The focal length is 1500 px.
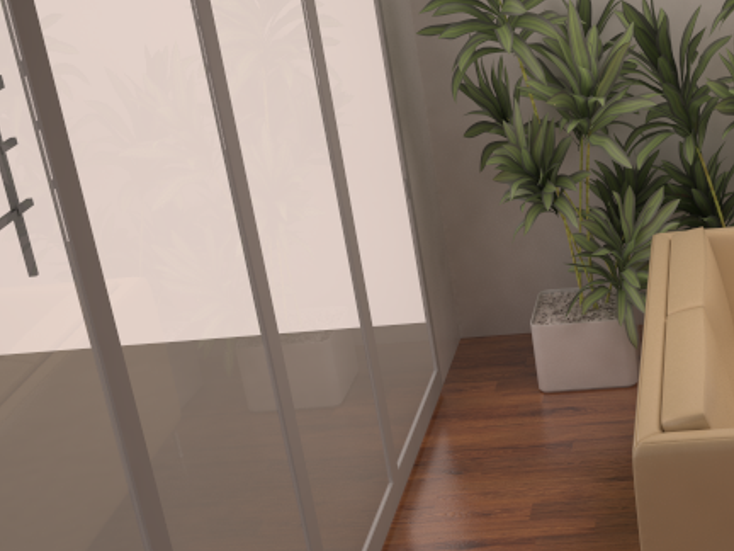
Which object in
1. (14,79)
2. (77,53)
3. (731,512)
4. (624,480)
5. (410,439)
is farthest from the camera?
(410,439)

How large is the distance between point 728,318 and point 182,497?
227cm

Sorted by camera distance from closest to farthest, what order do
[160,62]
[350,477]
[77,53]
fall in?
1. [77,53]
2. [160,62]
3. [350,477]

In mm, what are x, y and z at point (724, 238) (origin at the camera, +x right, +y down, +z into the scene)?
(1315, -138, 5440)

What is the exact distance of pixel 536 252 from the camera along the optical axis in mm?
6827

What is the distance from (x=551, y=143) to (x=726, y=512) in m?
2.32

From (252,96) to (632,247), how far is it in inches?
84.1

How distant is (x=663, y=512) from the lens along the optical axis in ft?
13.1

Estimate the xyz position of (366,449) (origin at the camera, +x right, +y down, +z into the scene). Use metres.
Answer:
(0.00, 0.60, 5.17)

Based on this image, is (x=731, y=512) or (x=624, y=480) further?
(x=624, y=480)

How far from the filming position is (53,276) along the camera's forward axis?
300 centimetres

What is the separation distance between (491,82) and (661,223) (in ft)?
2.91

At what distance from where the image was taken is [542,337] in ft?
20.4

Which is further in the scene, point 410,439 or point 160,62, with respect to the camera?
point 410,439

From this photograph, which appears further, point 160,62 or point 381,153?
point 381,153

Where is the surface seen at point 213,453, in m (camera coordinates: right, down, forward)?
(-0.38, 0.44, 3.75)

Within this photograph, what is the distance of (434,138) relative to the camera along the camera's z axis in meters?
6.74

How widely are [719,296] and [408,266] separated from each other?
1499 millimetres

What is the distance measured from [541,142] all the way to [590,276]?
2.38 ft

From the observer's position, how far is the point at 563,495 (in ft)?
17.7

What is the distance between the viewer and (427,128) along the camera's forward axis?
6.70m

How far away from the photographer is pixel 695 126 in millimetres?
5960

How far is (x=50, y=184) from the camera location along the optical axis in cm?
303
